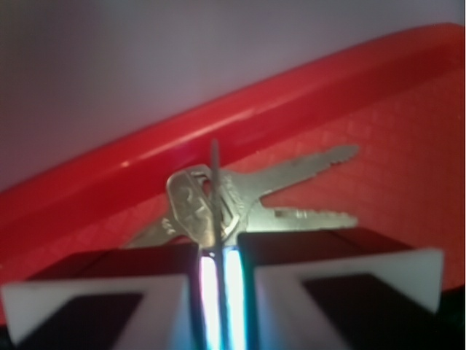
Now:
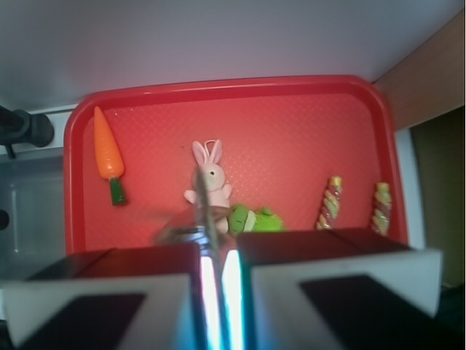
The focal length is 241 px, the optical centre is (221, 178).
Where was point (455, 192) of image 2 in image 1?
out of view
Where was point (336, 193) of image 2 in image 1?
out of view
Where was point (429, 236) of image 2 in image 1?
out of view
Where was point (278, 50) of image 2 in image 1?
out of view
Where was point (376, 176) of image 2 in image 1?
out of view
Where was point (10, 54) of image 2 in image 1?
out of view
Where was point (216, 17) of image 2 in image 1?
out of view
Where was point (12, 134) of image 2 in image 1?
out of view
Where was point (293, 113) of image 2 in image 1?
[380, 169]
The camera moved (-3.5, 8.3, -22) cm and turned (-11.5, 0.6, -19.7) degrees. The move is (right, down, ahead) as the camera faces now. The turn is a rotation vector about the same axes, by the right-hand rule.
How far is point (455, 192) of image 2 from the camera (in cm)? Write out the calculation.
Same point in image 1: out of view, so can't triangulate
Depth ≈ 25.3 cm
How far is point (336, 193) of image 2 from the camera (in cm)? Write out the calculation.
Same point in image 1: out of view, so can't triangulate
Depth ≈ 28.1 cm
